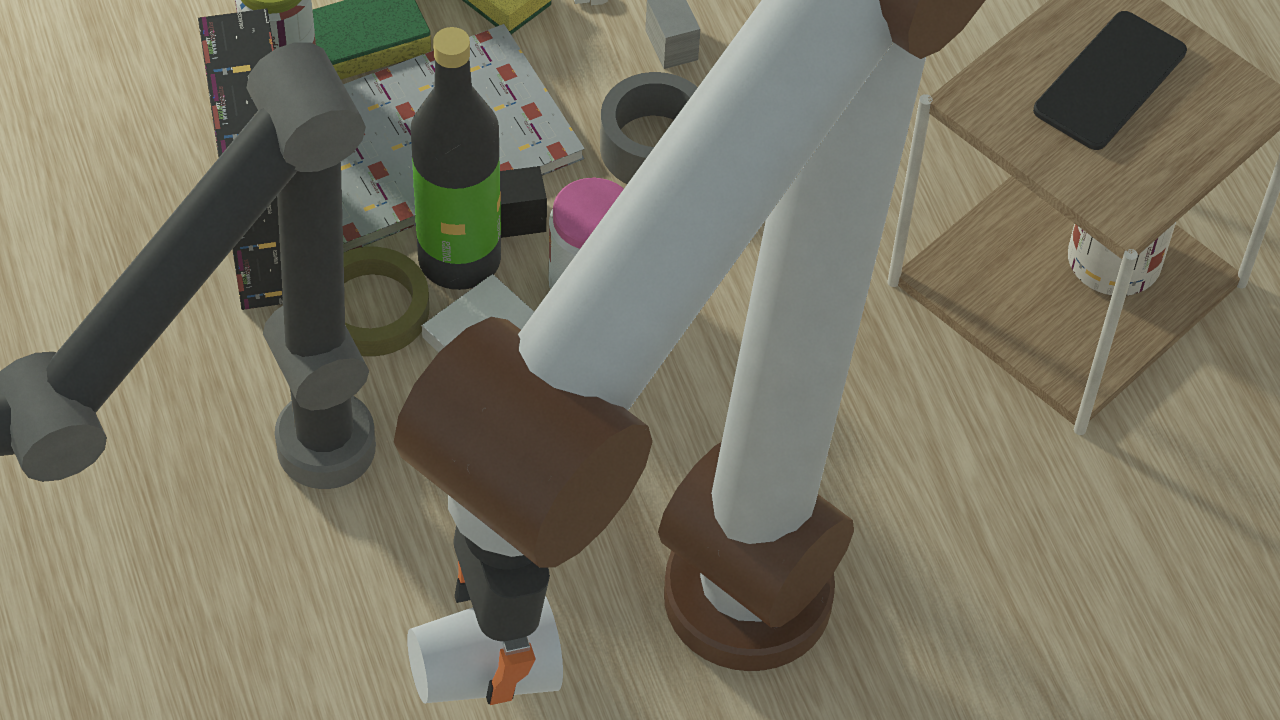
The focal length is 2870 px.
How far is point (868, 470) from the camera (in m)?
2.508
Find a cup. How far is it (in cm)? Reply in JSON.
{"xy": [474, 658], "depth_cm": 197.6}
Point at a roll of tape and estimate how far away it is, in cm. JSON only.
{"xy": [405, 276], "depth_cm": 258.6}
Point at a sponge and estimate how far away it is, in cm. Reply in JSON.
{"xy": [370, 34], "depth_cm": 272.7}
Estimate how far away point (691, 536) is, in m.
2.311
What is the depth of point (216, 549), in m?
2.444
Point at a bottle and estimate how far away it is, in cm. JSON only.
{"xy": [456, 173], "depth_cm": 246.1}
